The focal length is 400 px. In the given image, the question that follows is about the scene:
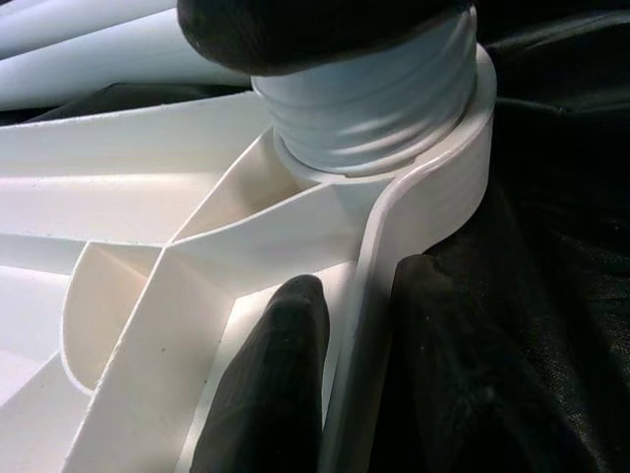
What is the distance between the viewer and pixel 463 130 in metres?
0.089

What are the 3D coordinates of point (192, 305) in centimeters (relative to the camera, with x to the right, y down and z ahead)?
(-4.1, 2.2, 12.7)

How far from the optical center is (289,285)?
9.7 centimetres

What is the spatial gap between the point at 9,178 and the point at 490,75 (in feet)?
0.860

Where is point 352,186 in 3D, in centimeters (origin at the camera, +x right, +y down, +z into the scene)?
(0.8, -1.1, 9.0)

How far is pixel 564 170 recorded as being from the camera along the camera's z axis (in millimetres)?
107

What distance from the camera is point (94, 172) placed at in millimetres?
199

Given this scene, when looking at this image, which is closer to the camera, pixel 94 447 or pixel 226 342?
pixel 94 447

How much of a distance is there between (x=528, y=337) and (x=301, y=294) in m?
0.055

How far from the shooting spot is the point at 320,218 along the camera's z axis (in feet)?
0.330

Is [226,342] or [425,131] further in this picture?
[226,342]

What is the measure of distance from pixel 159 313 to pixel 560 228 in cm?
11.2

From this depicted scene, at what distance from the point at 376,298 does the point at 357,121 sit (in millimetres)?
37

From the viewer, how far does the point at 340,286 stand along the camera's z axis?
11.6 centimetres

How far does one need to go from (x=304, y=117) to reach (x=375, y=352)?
5.2 cm

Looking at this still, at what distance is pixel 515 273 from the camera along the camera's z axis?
0.103m

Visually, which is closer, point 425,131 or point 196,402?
point 425,131

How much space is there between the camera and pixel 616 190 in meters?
0.101

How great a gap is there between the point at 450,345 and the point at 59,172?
0.221 m

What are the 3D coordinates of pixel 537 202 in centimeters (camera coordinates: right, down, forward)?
(5.7, -0.9, 10.4)

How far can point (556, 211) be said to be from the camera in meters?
0.101
